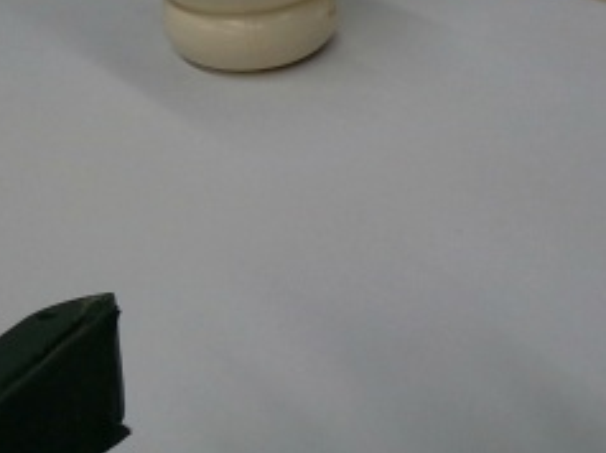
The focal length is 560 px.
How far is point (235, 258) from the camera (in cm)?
21.5
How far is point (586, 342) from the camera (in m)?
0.18
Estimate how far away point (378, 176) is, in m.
0.24
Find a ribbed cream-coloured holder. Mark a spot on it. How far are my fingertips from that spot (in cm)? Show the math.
Where the fingertips would meet: at (379, 302), depth ~ 11.2 cm
Ribbed cream-coloured holder: at (248, 11), depth ~ 28.4 cm
Forward = object depth - fingertip depth = 28.4 - 11.2 = 17.2 cm
Right of the fingertips ~ -5.4 cm
Down from the fingertips ~ -13.9 cm
Total distance = sqrt(forward**2 + right**2 + down**2) = sqrt(17.2**2 + (-5.4)**2 + (-13.9)**2) = 22.8 cm
